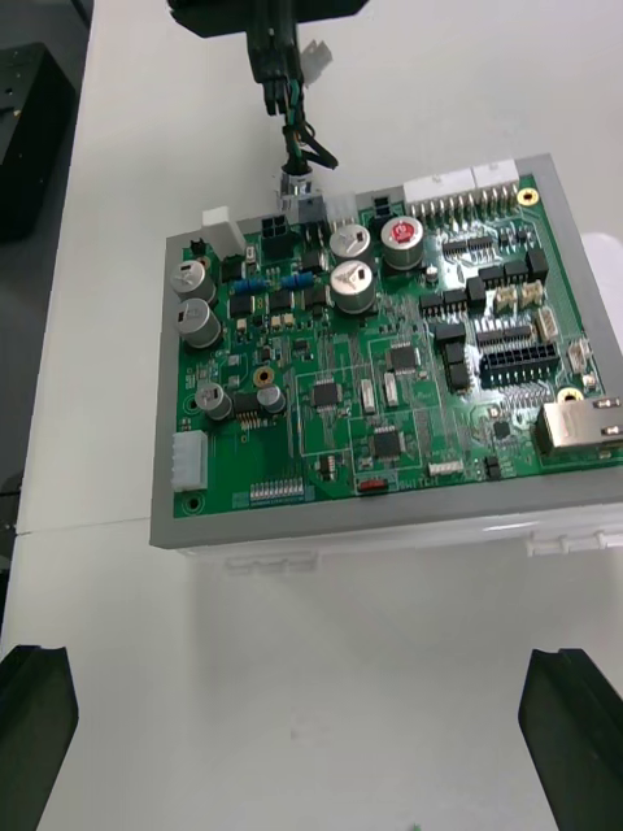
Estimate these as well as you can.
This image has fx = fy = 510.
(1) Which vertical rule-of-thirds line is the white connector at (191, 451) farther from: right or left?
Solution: right
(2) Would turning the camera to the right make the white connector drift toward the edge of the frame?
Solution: yes
